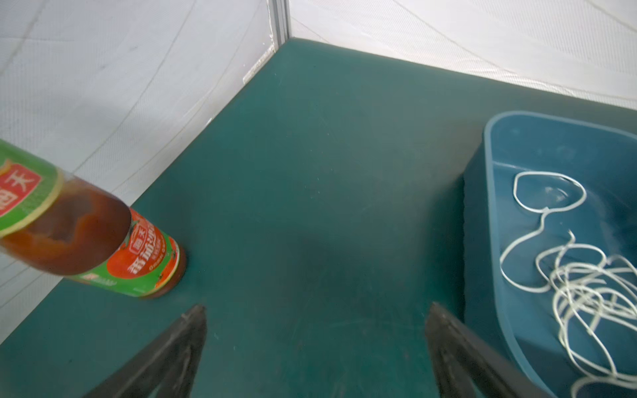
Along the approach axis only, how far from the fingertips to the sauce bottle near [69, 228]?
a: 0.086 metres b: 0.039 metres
b
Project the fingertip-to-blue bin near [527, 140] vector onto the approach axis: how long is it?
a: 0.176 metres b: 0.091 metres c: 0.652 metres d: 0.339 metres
a
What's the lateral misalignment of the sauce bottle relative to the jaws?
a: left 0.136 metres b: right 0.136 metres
a
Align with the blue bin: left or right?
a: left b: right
b
